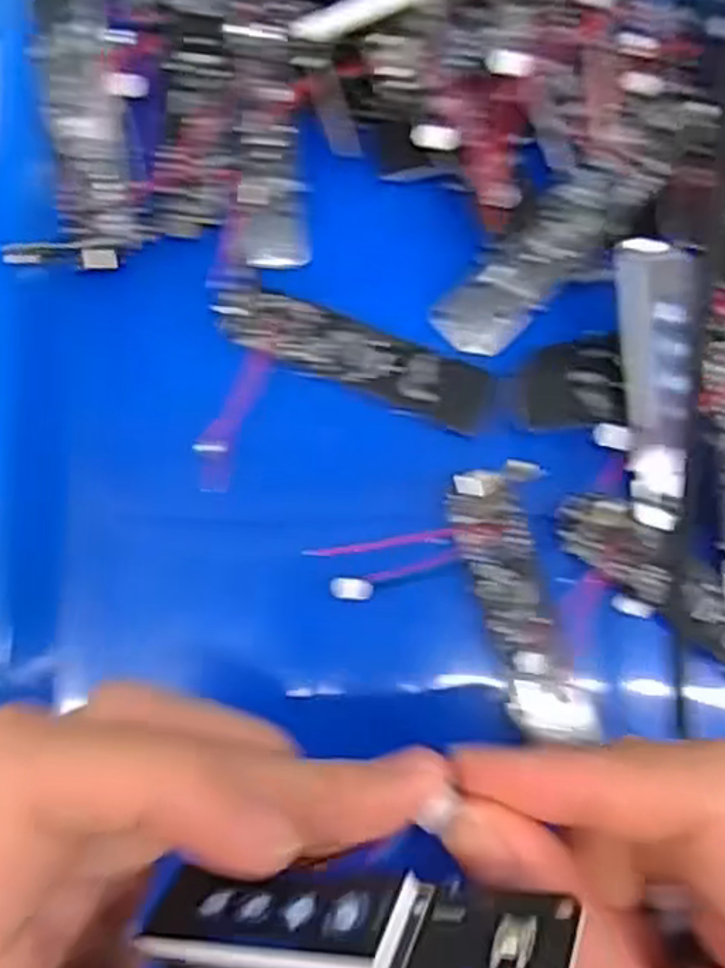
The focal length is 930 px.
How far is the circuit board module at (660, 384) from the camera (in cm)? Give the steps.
Endpoints: (655, 240), (655, 528)
True span ≈ 7.8 cm
Span in pixels = 528 - 240 = 288 px
Distance from the camera = focal length * true span / span in pixels = 930 * 7.8 / 288 = 25.2 cm
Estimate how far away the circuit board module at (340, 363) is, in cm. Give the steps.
Endpoints: (214, 304), (493, 412)
True span ≈ 8.5 cm
Span in pixels = sqrt((493 - 214)^2 + (412 - 304)^2) = 299 px
Distance from the camera = focal length * true span / span in pixels = 930 * 8.5 / 299 = 26.4 cm
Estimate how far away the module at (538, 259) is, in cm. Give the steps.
Endpoints: (462, 354), (656, 160)
True span ≈ 7.8 cm
Span in pixels = sqrt((656 - 462)^2 + (354 - 160)^2) = 274 px
Distance from the camera = focal length * true span / span in pixels = 930 * 7.8 / 274 = 26.5 cm
